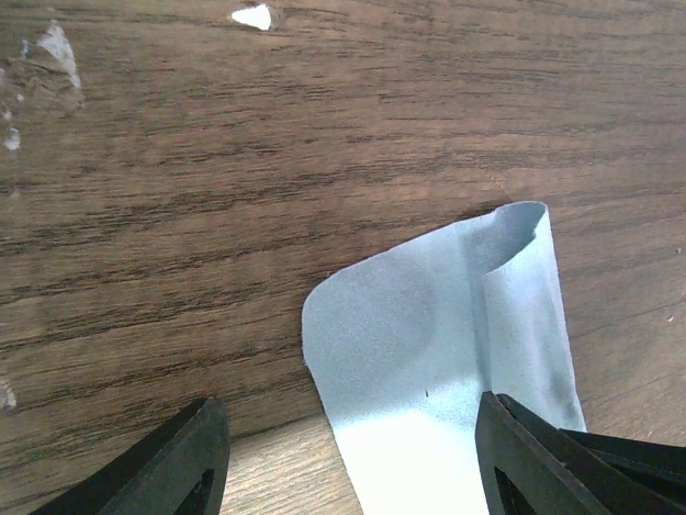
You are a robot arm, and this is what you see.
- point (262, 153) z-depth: 9.4cm
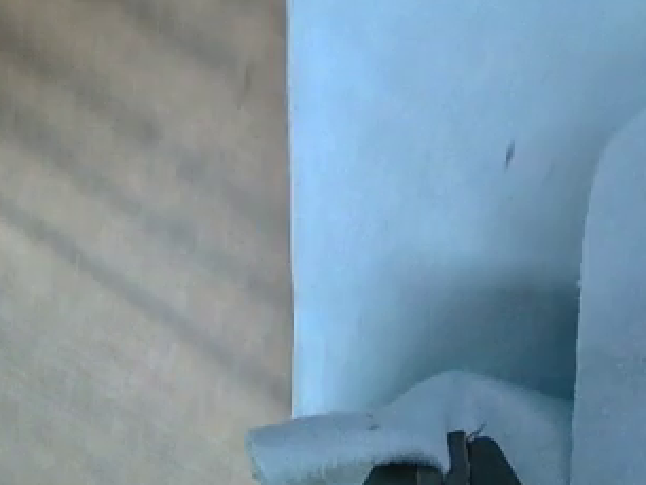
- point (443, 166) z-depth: 10.3cm
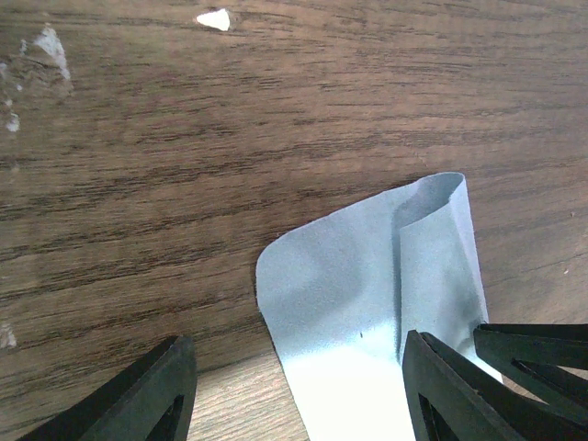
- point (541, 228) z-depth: 15.7cm
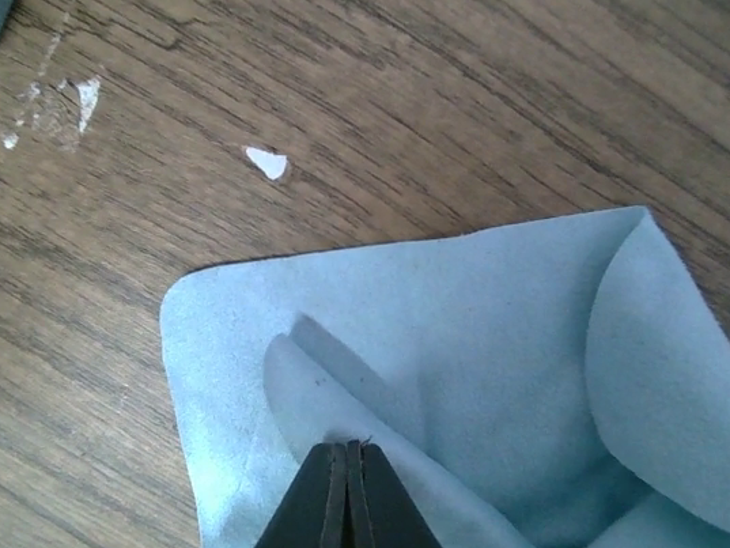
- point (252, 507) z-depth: 10.7cm
